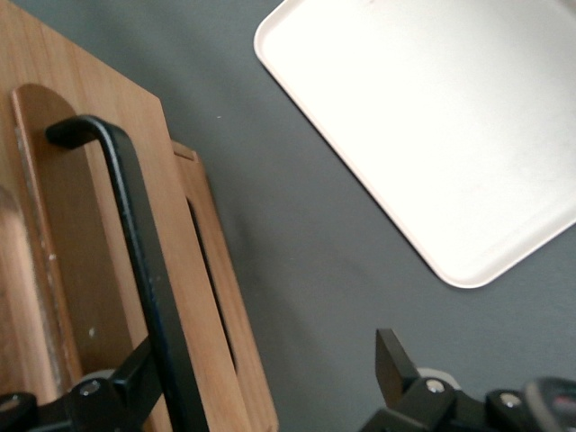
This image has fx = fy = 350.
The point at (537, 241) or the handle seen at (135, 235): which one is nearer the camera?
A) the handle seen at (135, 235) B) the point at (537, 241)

A)

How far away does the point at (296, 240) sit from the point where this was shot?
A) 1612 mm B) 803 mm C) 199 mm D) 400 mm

D)

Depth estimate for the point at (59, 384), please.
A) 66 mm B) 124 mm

B)

